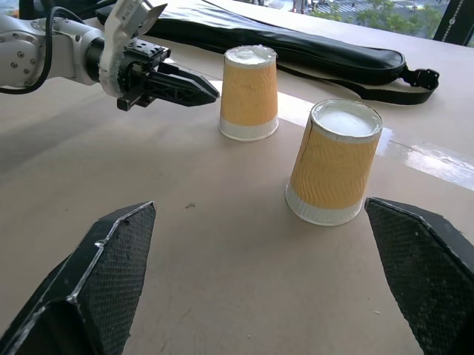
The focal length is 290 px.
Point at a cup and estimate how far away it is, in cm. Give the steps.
Pixel: (324, 190)
Edges: (315, 224), (354, 101)
Size in the image = √((354 - 315)² + (224 - 101)²) = 129 px
Actual size ≈ 10.6 cm
Distance = focal length · actual size / size in the image = 290 · 10.6 / 129 = 23.8 cm
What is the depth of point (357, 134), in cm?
20.8
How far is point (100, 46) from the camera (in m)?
0.299
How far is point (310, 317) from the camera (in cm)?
19.0
